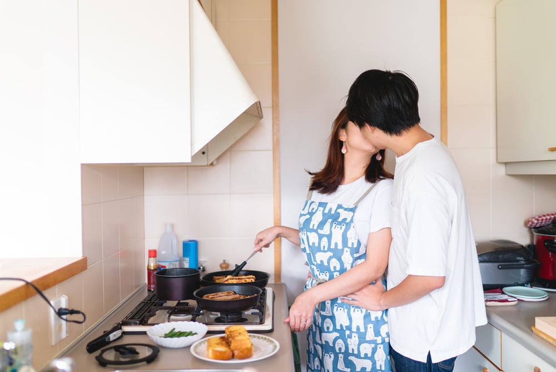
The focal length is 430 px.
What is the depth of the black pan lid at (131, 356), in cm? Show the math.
Opposite edges: (95, 356), (159, 351)
Actual size ~ 16.5 cm
Size in pixels = sqrt((159 - 95)**2 + (356 - 351)**2) = 64 px
Depth = focal length * actual size / size in pixels = 430 * 16.5 / 64 = 110.9 cm
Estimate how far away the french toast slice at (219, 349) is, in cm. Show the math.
Opposite edges: (207, 351), (232, 351)
Actual size ~ 6.2 cm
Size in pixels = 232 - 207 = 25 px
Depth = focal length * actual size / size in pixels = 430 * 6.2 / 25 = 106.6 cm
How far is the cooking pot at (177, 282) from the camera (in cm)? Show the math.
Opposite edges: (155, 285), (200, 284)
Actual size ~ 15.3 cm
Size in pixels = sqrt((200 - 155)**2 + (285 - 284)**2) = 45 px
Depth = focal length * actual size / size in pixels = 430 * 15.3 / 45 = 146.2 cm
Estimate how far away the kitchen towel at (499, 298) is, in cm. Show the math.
Opposite edges: (484, 301), (518, 300)
Actual size ~ 12.6 cm
Size in pixels = sqrt((518 - 484)**2 + (301 - 300)**2) = 34 px
Depth = focal length * actual size / size in pixels = 430 * 12.6 / 34 = 159.4 cm
